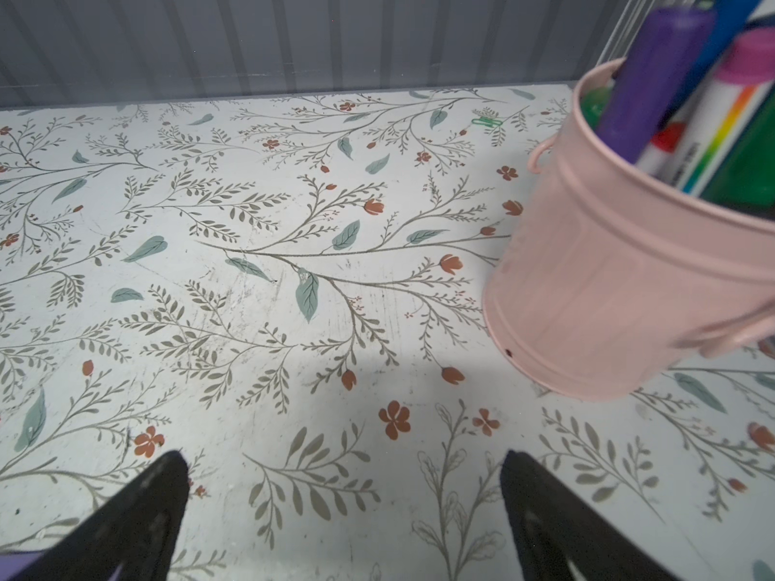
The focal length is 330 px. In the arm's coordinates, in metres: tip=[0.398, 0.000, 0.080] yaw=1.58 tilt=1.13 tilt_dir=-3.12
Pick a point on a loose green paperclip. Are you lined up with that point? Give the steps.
Loose green paperclip: pixel (488, 122)
Spot straight below the gripper: (355, 503)
Offset right in the picture ~ 0.131 m
Offset up in the picture ~ 0.294 m
Picture right, in the arm's axes = (cos(yaw), sin(yaw)) = (cos(1.58), sin(1.58)) = (-0.009, 1.000)
Picture up, in the arm's axes = (-sin(yaw), cos(yaw)) = (-1.000, -0.009)
Move = offset right * picture right + offset up * picture up = 0.131 * (-0.009, 1.000) + 0.294 * (-1.000, -0.009) = (-0.295, 0.128) m
New position = tip + move = (0.398, 0.000) + (-0.295, 0.128) = (0.103, 0.128) m
Length of the move = sqrt((-0.295)**2 + 0.128**2) = 0.322 m
Lined up (within 0.02 m)? 0.322 >= 0.02, so no
